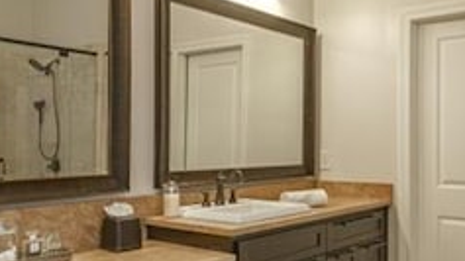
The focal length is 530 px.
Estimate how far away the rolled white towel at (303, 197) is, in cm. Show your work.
Edge pixels: (279, 197), (328, 197)
Actual size: about 29.0 cm
Size in the image = 328 - 279 = 49 px
Depth = focal length * actual size / size in the image = 530 * 29.0 / 49 = 313.7 cm
